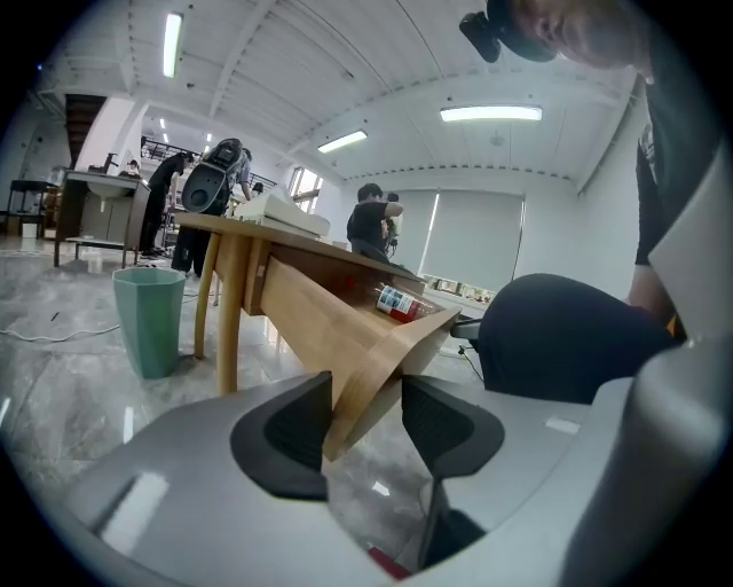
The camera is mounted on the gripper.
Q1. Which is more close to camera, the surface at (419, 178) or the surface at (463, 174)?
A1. the surface at (463, 174)

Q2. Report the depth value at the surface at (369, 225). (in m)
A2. 1.37 m

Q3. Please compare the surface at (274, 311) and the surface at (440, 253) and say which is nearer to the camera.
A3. the surface at (274, 311)

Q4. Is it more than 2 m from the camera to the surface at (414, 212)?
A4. yep

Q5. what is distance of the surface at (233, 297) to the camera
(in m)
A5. 0.24 m

